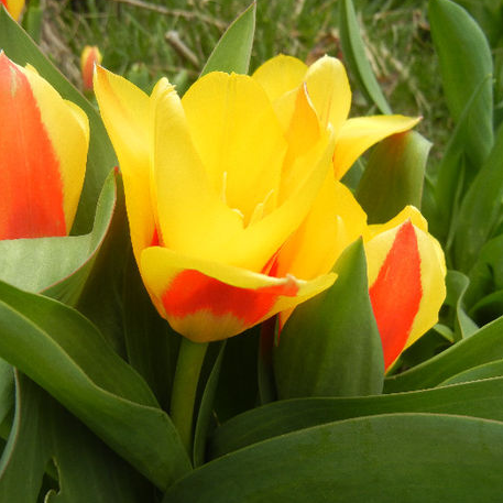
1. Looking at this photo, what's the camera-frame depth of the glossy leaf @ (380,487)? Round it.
approximately 32 centimeters
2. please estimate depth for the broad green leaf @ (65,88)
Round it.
approximately 39 centimeters
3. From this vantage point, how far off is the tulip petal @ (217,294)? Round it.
approximately 31 centimeters
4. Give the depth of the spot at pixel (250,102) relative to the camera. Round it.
approximately 32 centimeters
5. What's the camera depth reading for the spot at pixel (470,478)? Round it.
approximately 30 centimeters
